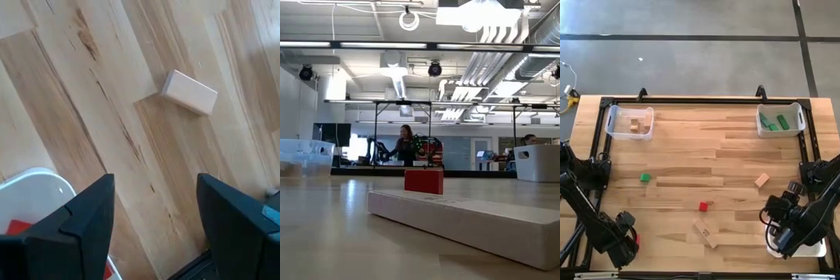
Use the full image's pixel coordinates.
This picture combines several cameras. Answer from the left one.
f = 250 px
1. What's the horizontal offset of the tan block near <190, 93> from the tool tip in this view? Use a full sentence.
The left/right displacement of the tan block near <190, 93> relative to the tool tip is 5.1 cm right.
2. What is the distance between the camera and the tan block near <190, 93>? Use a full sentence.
The tan block near <190, 93> has a depth from the camera of 28.0 cm.
